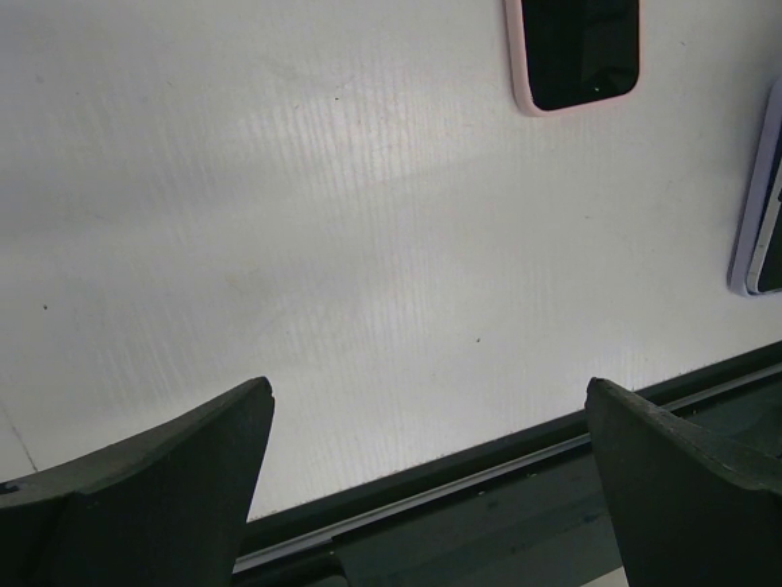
I need to move sideways to line up with the phone near (575, 45), and the move is 7.2 centimetres to the right.
I need to move sideways to line up with the pink case near (521, 63), and the move is 4.4 centimetres to the right.
Along where the gripper points, the separation between its tips and the pink case near (521, 63) is 17.9 centimetres.
